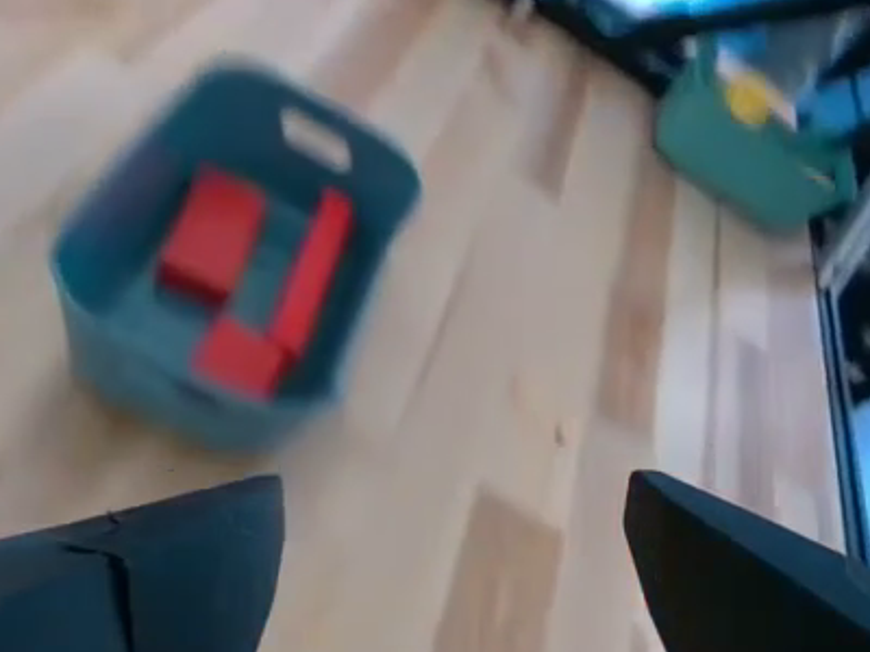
Input: Tell me how far the end effector's fingertips are from the block seen at (212,242).
Output: The fingertips are 9 inches from the block seen at (212,242).
Input: Check whether the red bar seen at (240,357) sits less than 4 inches away from the jaw tips.
Output: no
